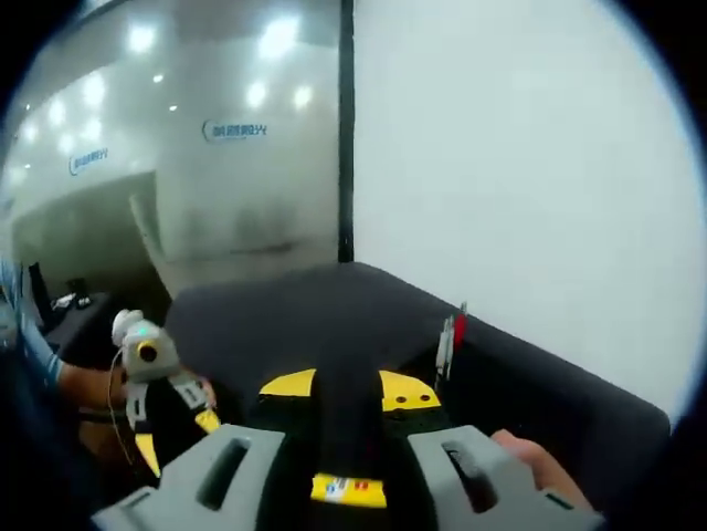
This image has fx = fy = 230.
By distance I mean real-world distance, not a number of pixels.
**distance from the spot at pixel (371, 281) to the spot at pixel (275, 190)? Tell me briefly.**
Just about 475 mm.

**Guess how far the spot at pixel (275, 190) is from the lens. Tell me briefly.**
I'd estimate 801 mm.

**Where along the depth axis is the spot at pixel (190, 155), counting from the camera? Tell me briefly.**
It's 611 mm away.

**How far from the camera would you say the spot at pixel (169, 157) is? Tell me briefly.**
573 mm from the camera.

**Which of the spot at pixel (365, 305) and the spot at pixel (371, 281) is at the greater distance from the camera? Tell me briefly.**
The spot at pixel (371, 281), it's more distant.

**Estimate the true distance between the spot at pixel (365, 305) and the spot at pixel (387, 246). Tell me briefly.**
~274 mm

